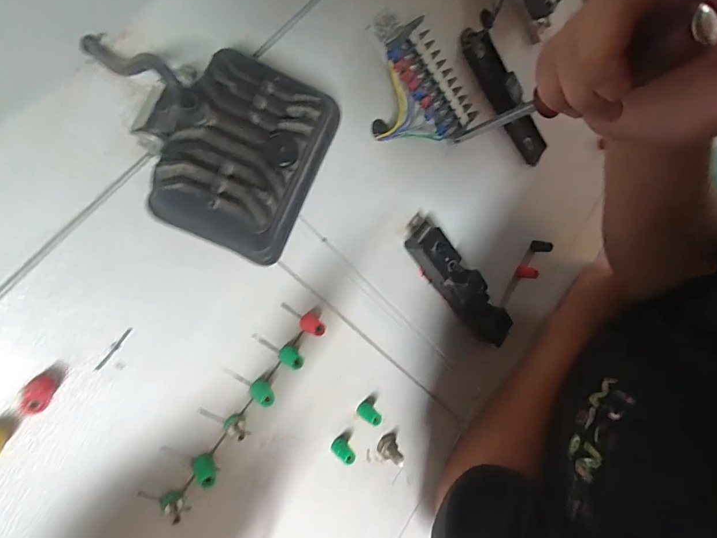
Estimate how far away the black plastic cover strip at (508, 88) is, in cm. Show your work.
Edge pixels: (467, 27), (539, 160)
Actual size ≈ 14.3 cm
Apparent size = √((539 − 467)² + (160 − 27)²) = 151 px
Focal length ≈ 390 px
Distance from the camera = focal length × actual size / apparent size = 390 × 14.3 / 151 = 36.9 cm
